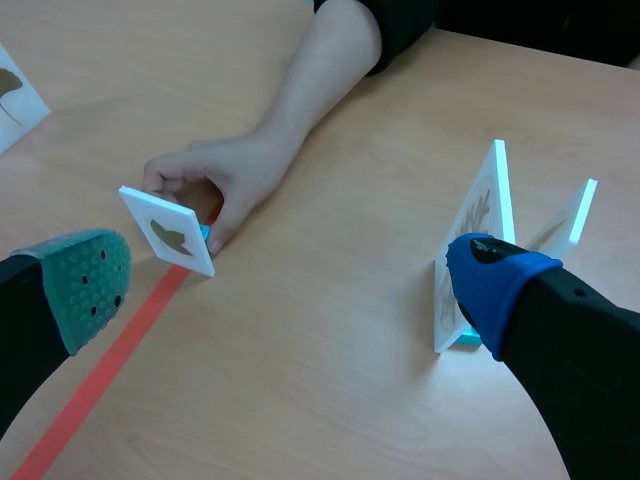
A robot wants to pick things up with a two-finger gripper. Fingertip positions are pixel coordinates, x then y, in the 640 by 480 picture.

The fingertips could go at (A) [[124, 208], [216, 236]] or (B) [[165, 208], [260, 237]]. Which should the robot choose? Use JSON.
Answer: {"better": "A", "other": "finger_hits_object"}

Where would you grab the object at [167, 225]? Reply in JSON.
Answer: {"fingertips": [[121, 212], [218, 232]]}

